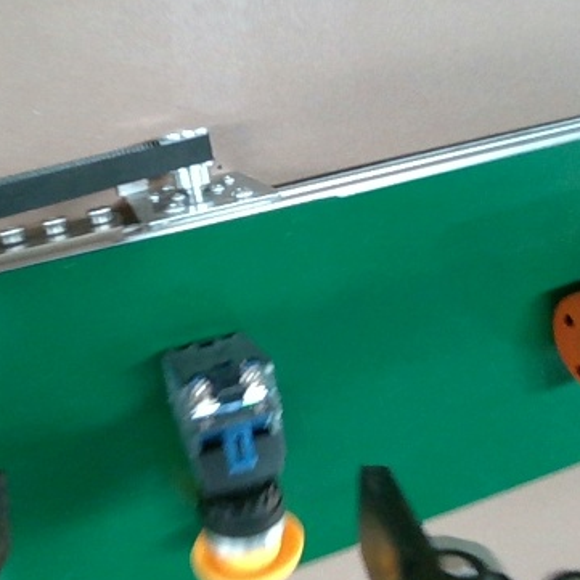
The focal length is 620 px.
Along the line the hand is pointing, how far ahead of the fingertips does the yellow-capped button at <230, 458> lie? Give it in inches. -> 1.0 in.
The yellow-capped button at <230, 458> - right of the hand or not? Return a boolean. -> True
